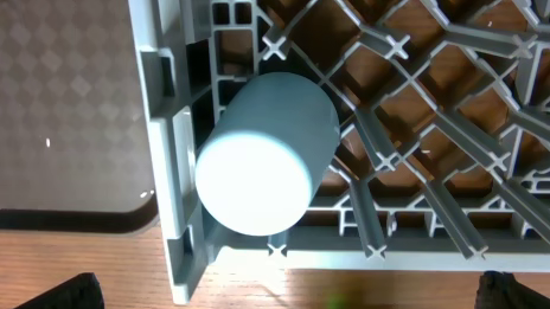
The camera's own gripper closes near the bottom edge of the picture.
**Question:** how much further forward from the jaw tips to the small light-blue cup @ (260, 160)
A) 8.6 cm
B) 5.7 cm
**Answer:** A

